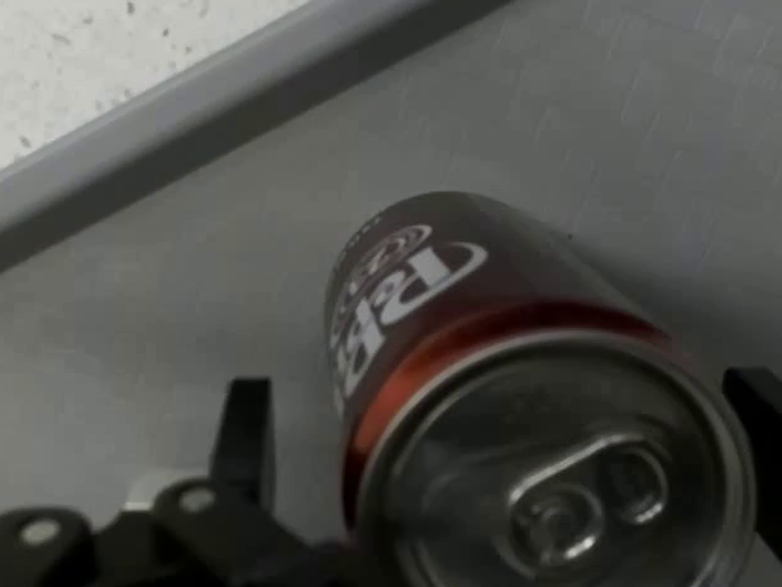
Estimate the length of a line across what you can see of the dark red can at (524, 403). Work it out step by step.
Physical size ≈ 5.4 cm
Opposite edges: (342, 419), (715, 388)
Apparent size = √((715 − 342)² + (419 − 388)²) = 374 px
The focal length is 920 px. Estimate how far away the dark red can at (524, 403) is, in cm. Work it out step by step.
Distance = focal length × physical size / apparent size = 920 × 5.4 / 374 = 13.3 cm
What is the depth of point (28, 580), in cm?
10.1
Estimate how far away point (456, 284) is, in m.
0.145
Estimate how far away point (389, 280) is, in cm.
16.2
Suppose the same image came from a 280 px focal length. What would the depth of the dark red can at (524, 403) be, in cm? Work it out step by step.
Distance = focal length × physical size / apparent size = 280 × 5.4 / 374 = 4.0 cm
